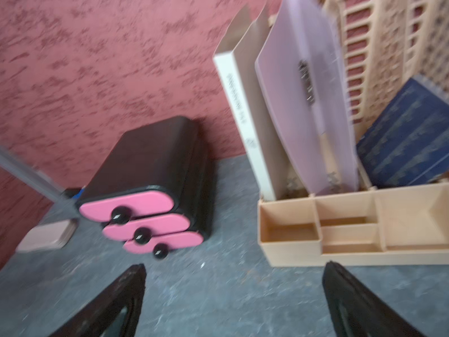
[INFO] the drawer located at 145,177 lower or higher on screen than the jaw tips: higher
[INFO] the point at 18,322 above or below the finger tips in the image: below
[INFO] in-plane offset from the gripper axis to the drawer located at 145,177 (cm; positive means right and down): -14.2, 6.6
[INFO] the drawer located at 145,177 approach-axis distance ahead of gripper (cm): 20.7
